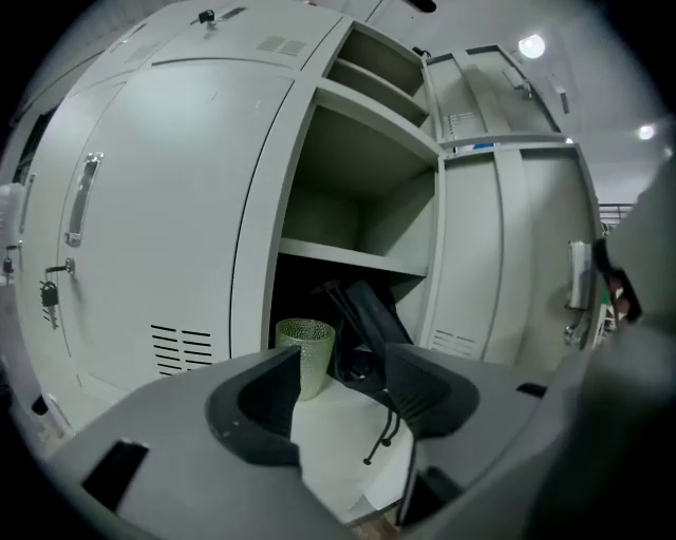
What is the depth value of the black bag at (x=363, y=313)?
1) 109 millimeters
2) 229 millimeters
2
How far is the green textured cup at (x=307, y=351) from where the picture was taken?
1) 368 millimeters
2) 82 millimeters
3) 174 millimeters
3
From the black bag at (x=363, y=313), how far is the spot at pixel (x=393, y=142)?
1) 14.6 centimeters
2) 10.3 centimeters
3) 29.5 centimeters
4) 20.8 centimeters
3
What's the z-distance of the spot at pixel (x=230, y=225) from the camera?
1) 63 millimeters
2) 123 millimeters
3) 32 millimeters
2
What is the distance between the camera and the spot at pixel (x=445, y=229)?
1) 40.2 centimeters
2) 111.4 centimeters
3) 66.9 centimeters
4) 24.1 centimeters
4
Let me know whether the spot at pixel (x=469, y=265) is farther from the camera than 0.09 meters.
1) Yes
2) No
1
